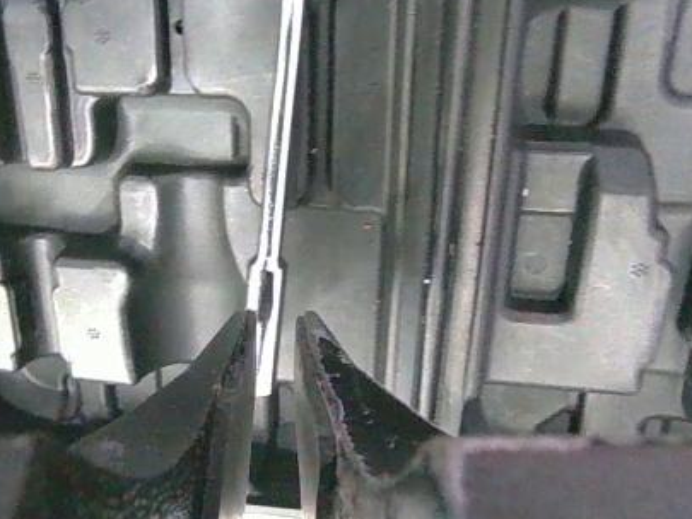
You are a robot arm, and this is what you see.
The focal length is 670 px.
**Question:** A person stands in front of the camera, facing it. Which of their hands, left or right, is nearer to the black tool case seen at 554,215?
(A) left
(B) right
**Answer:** (A)

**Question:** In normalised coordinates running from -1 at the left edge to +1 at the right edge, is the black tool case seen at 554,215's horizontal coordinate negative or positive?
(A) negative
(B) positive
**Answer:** (B)

